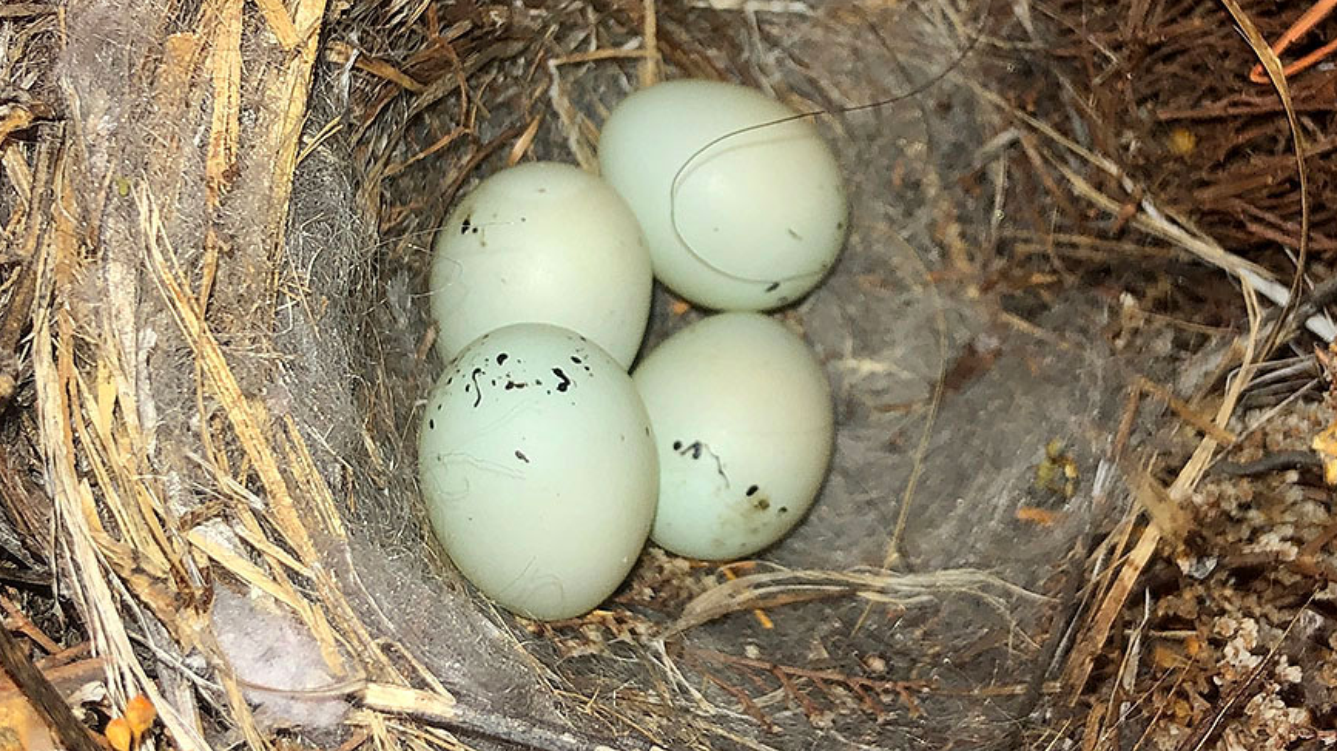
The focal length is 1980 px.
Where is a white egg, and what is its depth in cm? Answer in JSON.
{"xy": [538, 469], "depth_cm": 11.4}
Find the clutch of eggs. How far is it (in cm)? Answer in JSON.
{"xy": [580, 333], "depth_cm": 12.4}
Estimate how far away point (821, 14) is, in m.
0.14
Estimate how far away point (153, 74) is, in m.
0.11
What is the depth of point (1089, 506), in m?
0.12
